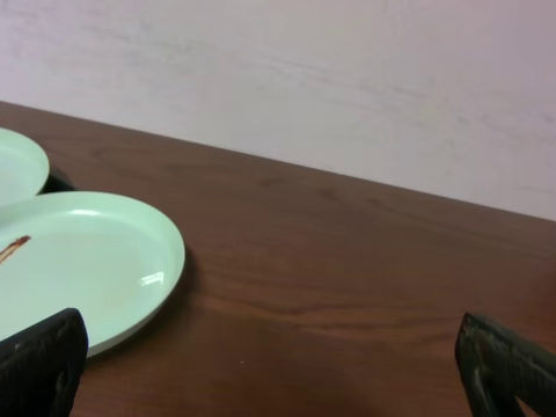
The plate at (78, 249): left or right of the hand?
left

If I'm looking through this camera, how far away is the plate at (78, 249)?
about 31.5 cm

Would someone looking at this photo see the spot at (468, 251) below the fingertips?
no

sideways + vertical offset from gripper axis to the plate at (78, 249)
left: 16.0 cm / down: 9.2 cm

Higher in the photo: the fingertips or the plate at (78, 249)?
the plate at (78, 249)

